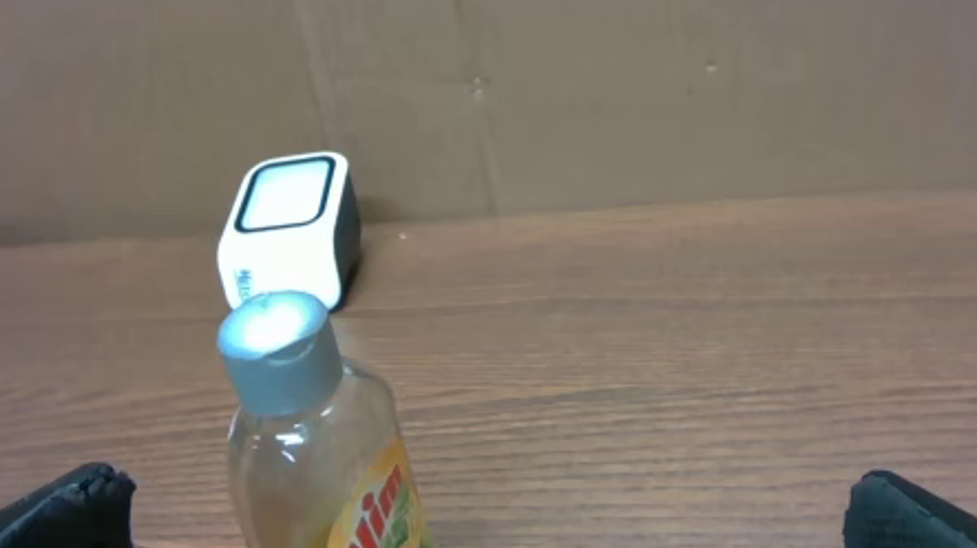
How far left or right should I steer the arm to line up with the bottle?
[A] 5.2 centimeters to the right [B] 5.2 centimeters to the left
B
